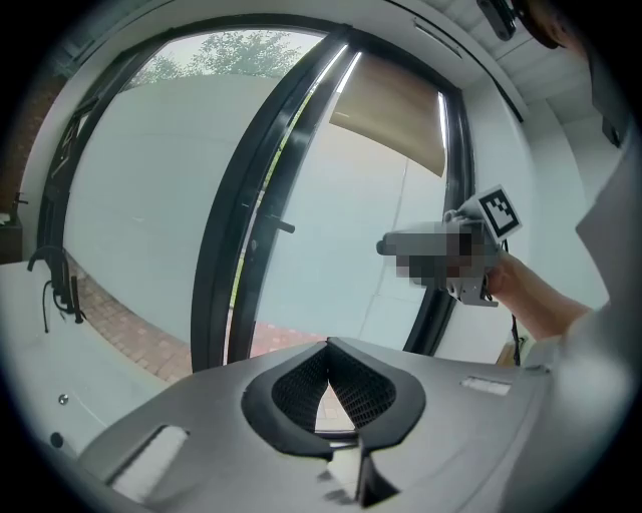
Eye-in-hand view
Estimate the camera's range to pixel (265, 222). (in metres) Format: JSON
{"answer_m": 0.414}
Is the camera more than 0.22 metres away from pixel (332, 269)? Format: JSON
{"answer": true}
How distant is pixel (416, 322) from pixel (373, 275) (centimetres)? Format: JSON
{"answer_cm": 32.4}
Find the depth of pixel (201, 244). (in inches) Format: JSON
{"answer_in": 13.2}
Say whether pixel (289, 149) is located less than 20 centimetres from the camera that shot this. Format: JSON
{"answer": false}
